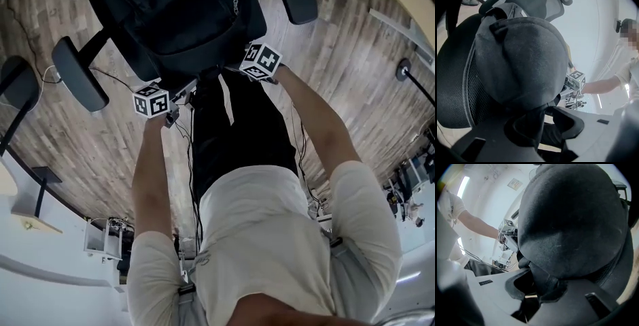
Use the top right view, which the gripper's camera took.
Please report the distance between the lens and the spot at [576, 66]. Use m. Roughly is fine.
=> 1.85 m
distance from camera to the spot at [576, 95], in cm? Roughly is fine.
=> 20 cm
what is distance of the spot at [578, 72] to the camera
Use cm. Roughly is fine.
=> 20 cm
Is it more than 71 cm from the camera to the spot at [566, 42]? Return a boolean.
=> True
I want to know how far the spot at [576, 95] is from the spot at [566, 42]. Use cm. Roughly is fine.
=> 161 cm
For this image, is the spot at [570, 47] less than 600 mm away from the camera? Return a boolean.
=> False
